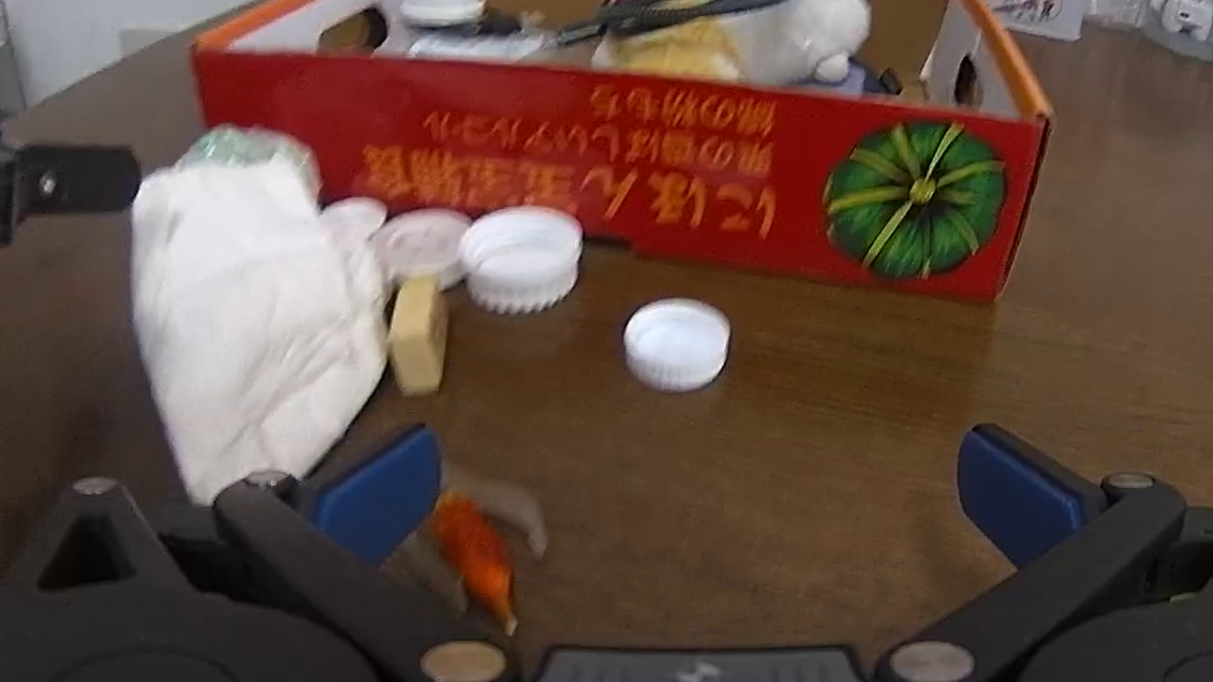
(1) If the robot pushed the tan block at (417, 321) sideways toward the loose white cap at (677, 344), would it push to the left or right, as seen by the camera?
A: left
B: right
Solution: B: right
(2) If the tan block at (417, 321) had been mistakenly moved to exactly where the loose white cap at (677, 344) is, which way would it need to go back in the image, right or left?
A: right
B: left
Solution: B: left
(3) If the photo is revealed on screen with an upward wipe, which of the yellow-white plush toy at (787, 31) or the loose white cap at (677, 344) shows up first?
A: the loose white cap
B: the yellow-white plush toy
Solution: A: the loose white cap
